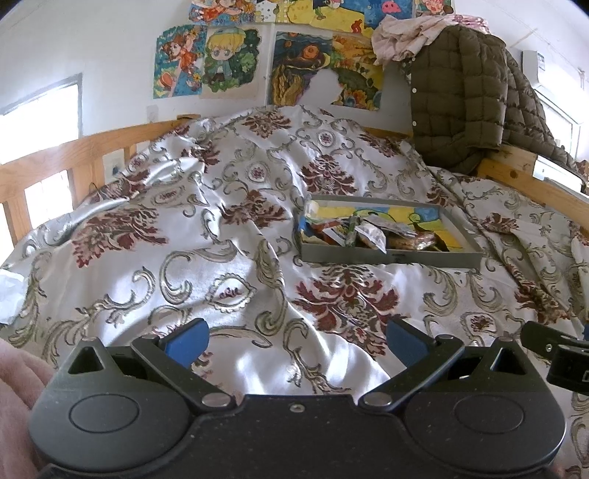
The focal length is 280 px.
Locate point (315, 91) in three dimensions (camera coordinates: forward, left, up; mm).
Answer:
(1080, -77, 725)

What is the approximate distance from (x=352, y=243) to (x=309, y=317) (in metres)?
0.16

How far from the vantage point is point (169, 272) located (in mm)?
284

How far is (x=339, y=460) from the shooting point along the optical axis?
0.04 meters

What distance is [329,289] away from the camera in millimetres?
374

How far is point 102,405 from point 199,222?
41.3cm

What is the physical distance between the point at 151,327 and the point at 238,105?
1.13 metres

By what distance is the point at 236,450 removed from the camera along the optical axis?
43mm

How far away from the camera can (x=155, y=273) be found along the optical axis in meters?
0.27

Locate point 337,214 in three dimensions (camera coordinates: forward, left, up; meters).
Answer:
(0.631, -0.090, 0.092)

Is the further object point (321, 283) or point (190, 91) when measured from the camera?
point (190, 91)

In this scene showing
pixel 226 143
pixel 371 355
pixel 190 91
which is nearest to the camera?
pixel 371 355

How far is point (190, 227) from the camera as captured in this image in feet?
1.34

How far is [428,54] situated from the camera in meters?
0.74

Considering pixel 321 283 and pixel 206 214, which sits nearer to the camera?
pixel 321 283

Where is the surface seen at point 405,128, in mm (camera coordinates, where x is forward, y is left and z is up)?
(1175, -523, 616)

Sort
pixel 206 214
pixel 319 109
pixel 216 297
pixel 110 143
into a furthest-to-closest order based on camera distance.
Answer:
pixel 319 109 → pixel 110 143 → pixel 206 214 → pixel 216 297

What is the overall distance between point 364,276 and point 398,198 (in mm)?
421

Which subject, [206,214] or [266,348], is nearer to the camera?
[266,348]

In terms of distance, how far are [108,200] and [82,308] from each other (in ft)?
0.94

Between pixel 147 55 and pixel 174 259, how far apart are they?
1.25 metres

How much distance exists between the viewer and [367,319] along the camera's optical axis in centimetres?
32.9

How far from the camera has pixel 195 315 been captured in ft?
0.87
